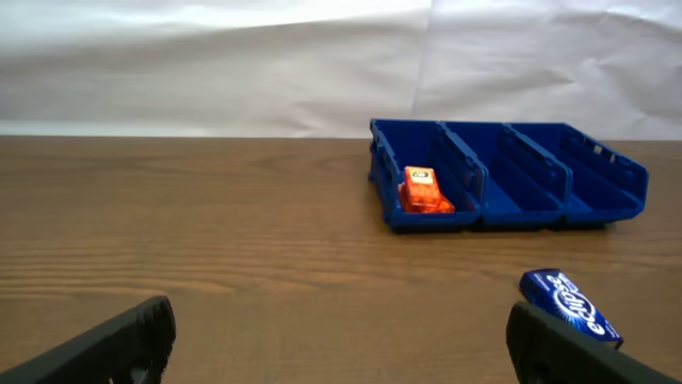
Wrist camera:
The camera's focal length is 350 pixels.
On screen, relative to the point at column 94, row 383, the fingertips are higher.
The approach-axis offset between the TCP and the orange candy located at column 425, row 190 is 0.287m.
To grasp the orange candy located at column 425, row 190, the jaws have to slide right.
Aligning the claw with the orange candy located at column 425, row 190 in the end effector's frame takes 0.086m to the right and 0.099m down.
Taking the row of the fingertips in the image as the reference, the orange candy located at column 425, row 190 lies above it.
